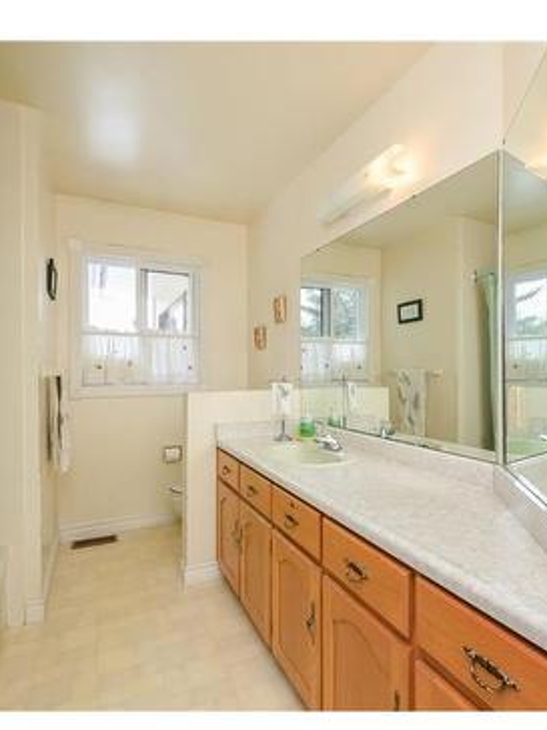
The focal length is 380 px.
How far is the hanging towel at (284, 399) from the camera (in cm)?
227.9
